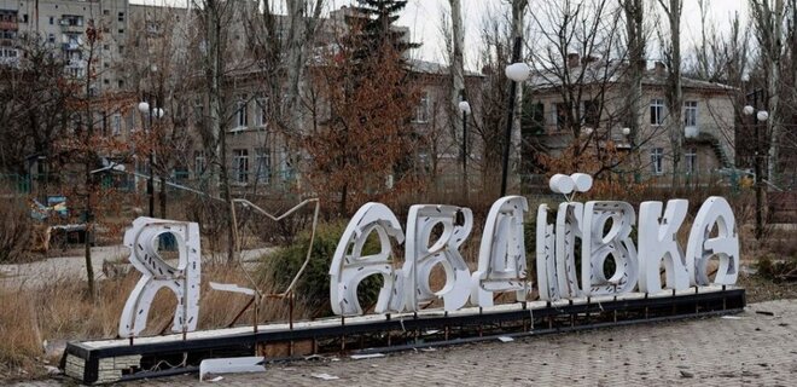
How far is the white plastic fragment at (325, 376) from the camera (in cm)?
923.4
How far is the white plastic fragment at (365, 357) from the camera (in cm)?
1039.1
